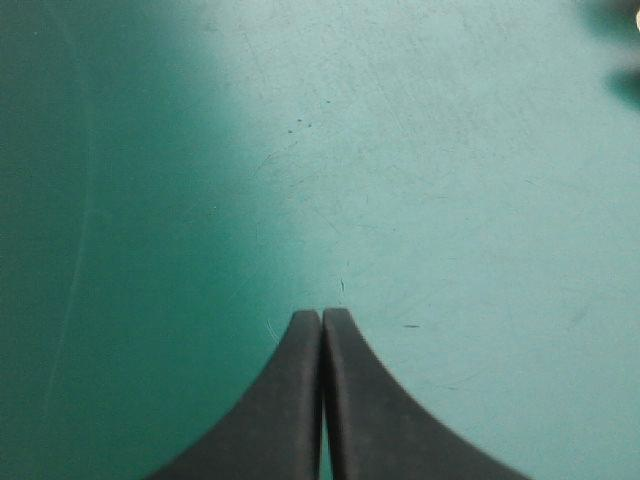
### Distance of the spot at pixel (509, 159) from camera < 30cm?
nope

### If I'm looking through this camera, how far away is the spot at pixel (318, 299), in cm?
That's 32.5cm.

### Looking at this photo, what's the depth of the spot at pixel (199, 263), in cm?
Around 34.4cm.

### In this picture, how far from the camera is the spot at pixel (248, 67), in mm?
Close to 430mm.

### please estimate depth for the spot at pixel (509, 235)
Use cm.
Its depth is about 33.6cm.

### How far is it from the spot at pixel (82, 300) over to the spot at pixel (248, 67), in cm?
Approximately 23.1cm.

